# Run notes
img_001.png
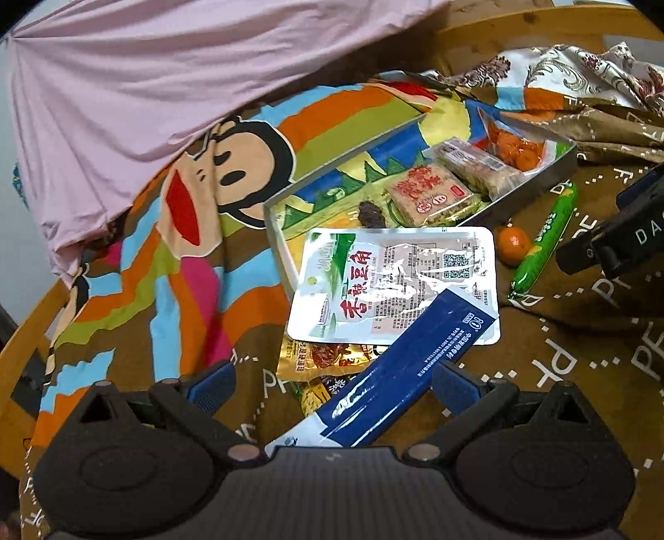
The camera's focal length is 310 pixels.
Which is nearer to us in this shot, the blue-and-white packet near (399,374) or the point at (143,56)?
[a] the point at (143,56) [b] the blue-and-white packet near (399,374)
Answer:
[b] the blue-and-white packet near (399,374)
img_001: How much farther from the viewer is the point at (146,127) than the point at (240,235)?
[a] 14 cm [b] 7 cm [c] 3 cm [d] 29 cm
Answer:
[a] 14 cm
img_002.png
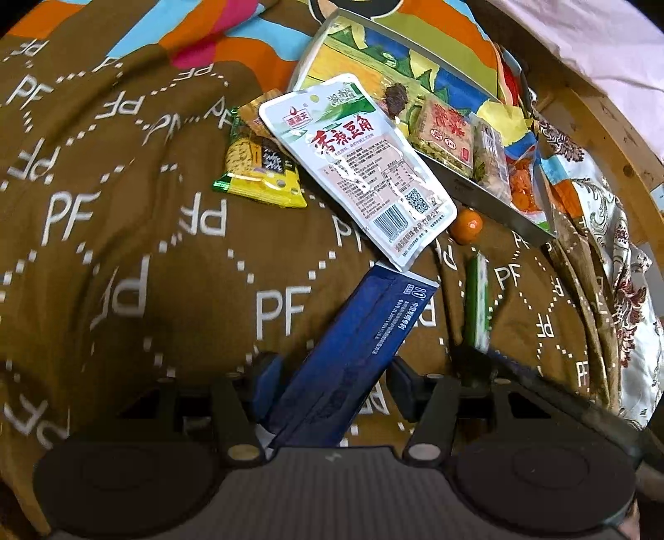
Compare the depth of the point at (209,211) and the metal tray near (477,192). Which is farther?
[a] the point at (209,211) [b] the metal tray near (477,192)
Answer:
[b] the metal tray near (477,192)
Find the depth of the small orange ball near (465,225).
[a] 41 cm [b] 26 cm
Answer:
[b] 26 cm
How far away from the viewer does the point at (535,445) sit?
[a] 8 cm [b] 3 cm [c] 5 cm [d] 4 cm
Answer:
[c] 5 cm
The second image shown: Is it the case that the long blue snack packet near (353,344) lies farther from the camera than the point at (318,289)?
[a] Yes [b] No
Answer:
[b] No
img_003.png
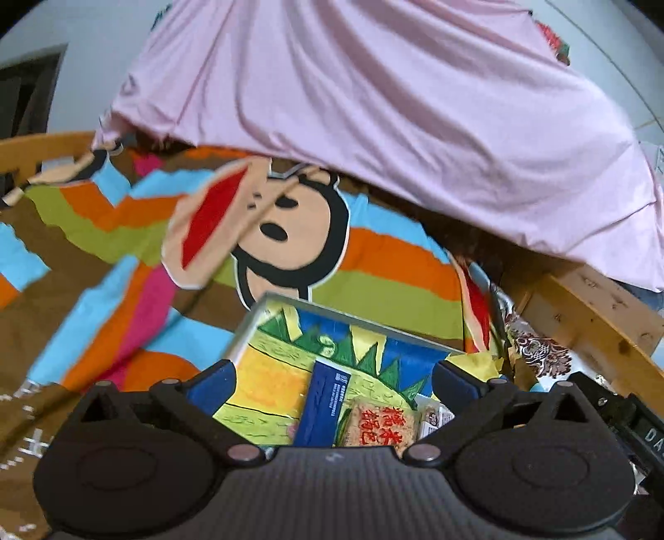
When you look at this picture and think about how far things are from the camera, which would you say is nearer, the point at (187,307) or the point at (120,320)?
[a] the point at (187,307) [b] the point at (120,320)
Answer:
[b] the point at (120,320)
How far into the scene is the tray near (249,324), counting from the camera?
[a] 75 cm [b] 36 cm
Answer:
[b] 36 cm
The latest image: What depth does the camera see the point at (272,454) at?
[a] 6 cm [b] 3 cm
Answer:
[a] 6 cm
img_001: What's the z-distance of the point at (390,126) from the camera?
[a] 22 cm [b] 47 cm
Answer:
[b] 47 cm
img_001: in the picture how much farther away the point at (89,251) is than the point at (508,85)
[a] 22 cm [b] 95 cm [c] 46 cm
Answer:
[a] 22 cm
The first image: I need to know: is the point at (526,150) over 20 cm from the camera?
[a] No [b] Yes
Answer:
[b] Yes
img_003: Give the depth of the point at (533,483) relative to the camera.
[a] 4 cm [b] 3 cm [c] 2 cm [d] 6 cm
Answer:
[a] 4 cm
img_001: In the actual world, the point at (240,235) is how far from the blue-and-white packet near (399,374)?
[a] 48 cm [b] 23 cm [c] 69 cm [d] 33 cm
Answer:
[d] 33 cm
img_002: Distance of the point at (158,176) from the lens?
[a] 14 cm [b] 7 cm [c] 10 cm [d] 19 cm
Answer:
[a] 14 cm
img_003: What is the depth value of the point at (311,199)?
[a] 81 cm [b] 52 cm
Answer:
[b] 52 cm
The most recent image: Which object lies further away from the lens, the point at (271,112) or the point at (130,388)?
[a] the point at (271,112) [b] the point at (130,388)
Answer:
[a] the point at (271,112)
